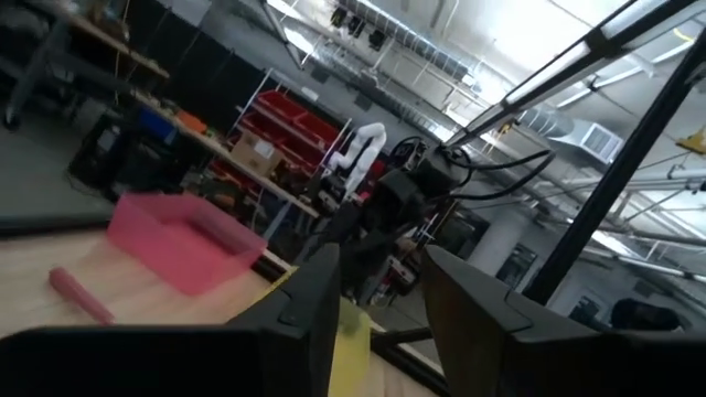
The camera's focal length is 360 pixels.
- more distant of the point at 178,292 / the point at 300,238: the point at 300,238
- the point at 306,138 or the point at 466,346 farther away: the point at 306,138
- 3D distance between the point at 306,138 and the point at 468,87: 1.88 m
- farther of the point at 185,223 and the point at 468,87: the point at 468,87
- the point at 455,84 camera distance: 4.24 m
- line length the point at 300,238 to the point at 466,346: 3.18 m
